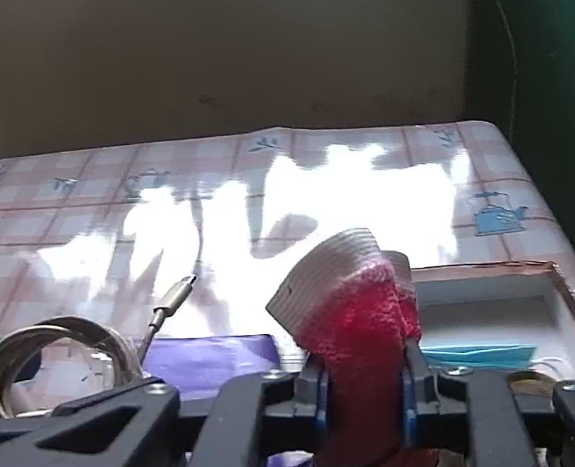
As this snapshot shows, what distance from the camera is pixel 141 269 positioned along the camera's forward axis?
0.437 metres

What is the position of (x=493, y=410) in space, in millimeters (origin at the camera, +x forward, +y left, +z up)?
(76, -32, -28)

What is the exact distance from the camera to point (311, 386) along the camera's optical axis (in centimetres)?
9.6

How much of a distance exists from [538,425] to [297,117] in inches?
44.52

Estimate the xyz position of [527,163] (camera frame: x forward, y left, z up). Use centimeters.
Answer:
(85.5, -41.6, 12.3)

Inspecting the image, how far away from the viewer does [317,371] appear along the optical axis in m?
0.104

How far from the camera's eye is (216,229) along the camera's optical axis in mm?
468

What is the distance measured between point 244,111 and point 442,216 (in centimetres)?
78.6

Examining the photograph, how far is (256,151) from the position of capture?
0.566m

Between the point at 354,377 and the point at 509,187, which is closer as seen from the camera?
the point at 354,377

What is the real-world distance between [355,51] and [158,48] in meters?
0.419

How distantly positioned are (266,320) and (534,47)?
26.05 inches

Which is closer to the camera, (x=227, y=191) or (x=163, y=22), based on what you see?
(x=227, y=191)

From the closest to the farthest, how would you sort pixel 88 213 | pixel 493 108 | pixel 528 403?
pixel 528 403 → pixel 88 213 → pixel 493 108

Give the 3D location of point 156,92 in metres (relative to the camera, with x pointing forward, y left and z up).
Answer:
(1.109, 0.291, 0.303)

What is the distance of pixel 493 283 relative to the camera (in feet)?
1.147

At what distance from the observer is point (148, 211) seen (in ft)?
1.638

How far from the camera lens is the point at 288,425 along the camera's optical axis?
8.7cm

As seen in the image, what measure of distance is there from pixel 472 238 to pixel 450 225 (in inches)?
0.98

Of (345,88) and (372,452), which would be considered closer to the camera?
(372,452)

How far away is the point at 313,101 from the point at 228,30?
248mm

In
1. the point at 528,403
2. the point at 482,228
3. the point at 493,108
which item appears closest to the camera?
the point at 528,403

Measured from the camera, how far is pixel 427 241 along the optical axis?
42.5 centimetres
